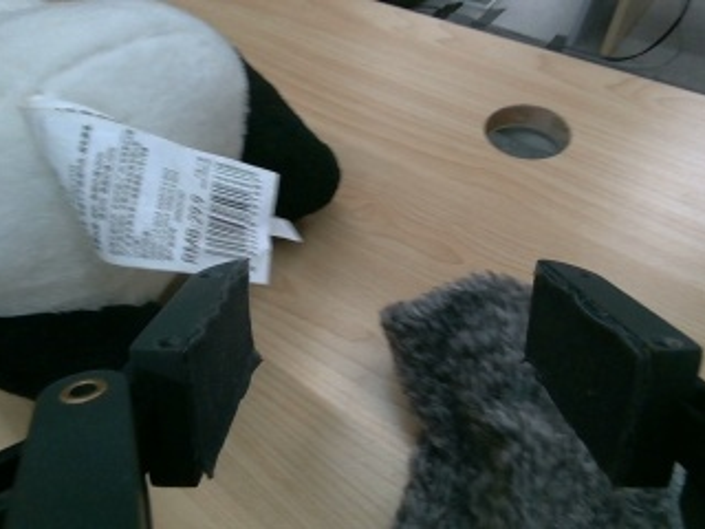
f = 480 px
The grey furry cloth at 481,419 and the point at 677,47 sit about 1681 mm from each other.
The point at 640,62 and the point at 635,305 sit about 1595 mm from each other.
The point at 439,270 and the point at 42,336 sit about 165 mm from each other.
The point at 322,230 and the point at 457,157 sit about 91 mm from each other.
Seen from the camera, the grey furry cloth at 481,419 lies at a depth of 146 mm.
The range from the camera to the point at 457,157 is 275 mm.
Of the point at 677,47 and the point at 42,336, the more remote from the camera is the point at 677,47.
Out of the point at 635,305 and the point at 640,62, the one further from the camera is the point at 640,62.
